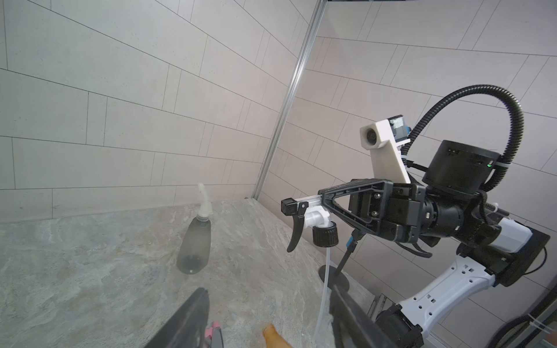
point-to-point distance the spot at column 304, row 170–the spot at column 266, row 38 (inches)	20.8
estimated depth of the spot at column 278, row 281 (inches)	23.4
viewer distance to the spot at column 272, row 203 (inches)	40.8
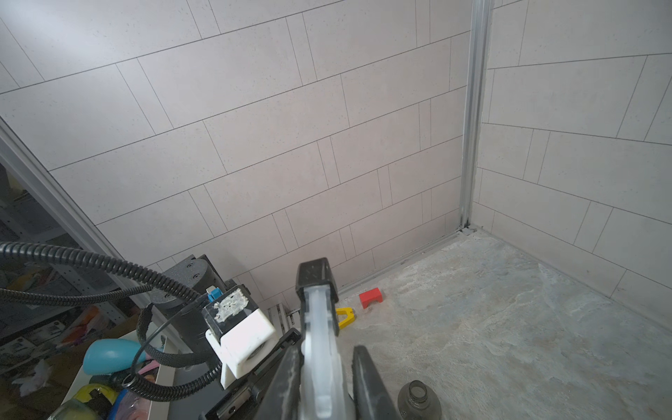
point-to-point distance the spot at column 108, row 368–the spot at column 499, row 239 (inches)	47.2
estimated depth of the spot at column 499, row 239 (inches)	29.8
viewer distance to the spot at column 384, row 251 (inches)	32.8
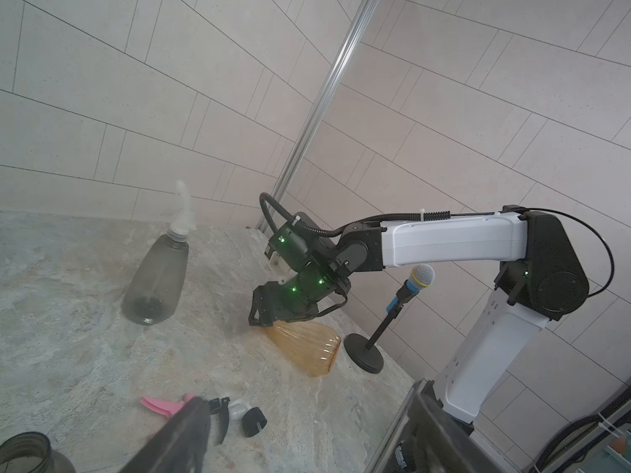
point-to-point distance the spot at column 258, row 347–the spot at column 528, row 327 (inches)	17.2
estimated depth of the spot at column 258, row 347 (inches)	21.0
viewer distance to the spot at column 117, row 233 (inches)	23.4
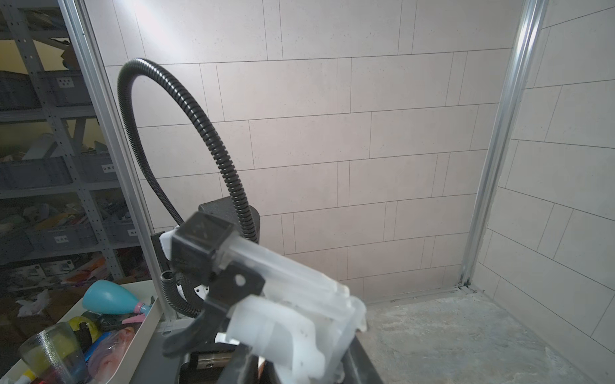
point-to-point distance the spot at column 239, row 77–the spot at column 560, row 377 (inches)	38.4
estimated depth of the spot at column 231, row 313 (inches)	2.8
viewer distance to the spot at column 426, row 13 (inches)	22.6
